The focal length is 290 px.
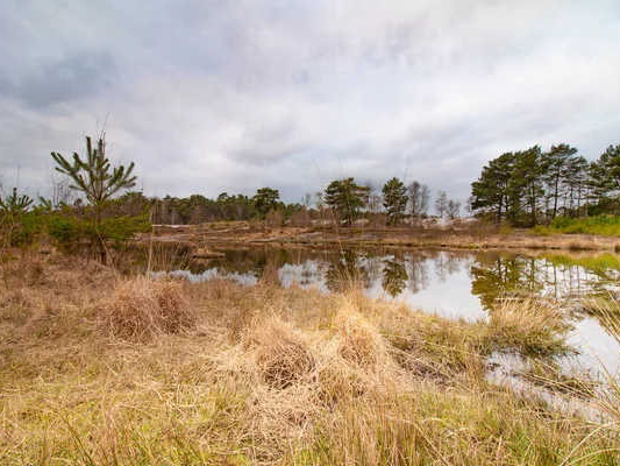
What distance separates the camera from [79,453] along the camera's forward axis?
1489 millimetres

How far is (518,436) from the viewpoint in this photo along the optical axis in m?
1.74

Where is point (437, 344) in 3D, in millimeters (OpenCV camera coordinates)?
(1722, 1499, 3890)

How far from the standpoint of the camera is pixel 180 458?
1560mm

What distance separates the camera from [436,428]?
1.70 metres

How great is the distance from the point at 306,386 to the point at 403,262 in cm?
1336

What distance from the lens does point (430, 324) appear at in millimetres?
4534

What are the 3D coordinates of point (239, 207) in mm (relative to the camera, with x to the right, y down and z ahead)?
(-15245, -5292, 63209)

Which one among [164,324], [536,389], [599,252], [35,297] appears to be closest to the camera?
[536,389]

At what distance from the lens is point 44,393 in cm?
231

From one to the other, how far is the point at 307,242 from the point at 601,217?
101 feet

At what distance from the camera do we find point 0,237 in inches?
281

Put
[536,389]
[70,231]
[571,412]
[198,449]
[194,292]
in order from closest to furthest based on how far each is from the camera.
[198,449] → [571,412] → [536,389] → [194,292] → [70,231]

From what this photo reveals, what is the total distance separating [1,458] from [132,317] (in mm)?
2302

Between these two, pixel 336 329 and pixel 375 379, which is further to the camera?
pixel 336 329

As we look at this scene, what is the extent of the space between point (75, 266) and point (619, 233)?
36904mm

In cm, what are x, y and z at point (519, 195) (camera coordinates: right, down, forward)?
(2732, -487, 3757)

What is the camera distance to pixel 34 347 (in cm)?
326

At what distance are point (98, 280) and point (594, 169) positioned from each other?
48.2m

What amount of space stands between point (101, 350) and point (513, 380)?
4.40m

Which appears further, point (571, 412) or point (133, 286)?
point (133, 286)

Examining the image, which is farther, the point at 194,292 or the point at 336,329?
the point at 194,292

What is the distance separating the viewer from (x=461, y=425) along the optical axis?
5.75ft
